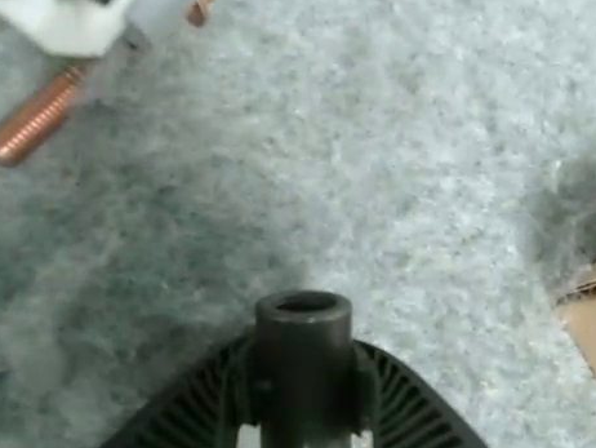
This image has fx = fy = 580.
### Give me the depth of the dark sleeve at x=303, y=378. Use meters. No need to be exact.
0.11 m

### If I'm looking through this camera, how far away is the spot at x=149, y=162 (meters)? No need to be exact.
0.16 m

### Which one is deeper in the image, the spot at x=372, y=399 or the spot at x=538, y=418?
the spot at x=538, y=418

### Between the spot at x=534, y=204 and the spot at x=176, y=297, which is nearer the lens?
the spot at x=176, y=297

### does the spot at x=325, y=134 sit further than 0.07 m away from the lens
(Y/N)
Y

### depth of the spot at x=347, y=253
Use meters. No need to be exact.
0.16 m

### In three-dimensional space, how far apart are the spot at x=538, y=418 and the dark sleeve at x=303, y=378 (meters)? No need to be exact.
0.09 m

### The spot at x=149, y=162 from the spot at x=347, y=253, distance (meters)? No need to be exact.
0.06 m

